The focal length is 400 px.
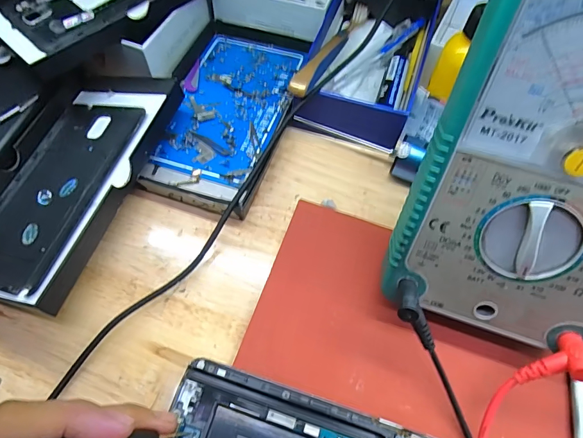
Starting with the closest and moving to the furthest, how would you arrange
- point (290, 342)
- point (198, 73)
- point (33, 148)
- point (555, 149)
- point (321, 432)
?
point (555, 149), point (321, 432), point (290, 342), point (33, 148), point (198, 73)

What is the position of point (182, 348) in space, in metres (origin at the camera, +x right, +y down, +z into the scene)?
(-0.064, 0.075, 0.228)

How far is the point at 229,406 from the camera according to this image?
0.204 m

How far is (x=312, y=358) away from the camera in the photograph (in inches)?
8.63

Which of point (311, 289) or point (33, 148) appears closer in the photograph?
point (311, 289)

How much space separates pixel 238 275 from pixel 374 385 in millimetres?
101

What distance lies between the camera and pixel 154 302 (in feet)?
0.774

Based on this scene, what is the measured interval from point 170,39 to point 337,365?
0.270 m

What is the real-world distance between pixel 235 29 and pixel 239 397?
0.301 metres

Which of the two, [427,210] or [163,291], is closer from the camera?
[427,210]

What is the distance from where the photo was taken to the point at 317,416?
7.97 inches

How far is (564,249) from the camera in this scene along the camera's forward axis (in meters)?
0.183

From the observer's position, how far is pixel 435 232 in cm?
19.4

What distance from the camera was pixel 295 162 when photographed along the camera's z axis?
29.4 cm

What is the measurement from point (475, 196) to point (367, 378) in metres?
0.111

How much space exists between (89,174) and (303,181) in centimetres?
14.9

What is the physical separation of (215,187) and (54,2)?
0.629ft

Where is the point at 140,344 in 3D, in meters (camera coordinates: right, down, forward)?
(-0.088, 0.073, 0.226)

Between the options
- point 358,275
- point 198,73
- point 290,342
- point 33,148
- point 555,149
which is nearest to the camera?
point 555,149

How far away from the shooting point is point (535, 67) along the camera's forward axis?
0.509ft

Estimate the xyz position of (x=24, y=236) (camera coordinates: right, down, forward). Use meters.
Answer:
(-0.170, 0.011, 0.244)

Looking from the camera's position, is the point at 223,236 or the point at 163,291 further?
the point at 223,236

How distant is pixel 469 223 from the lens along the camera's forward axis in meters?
0.186
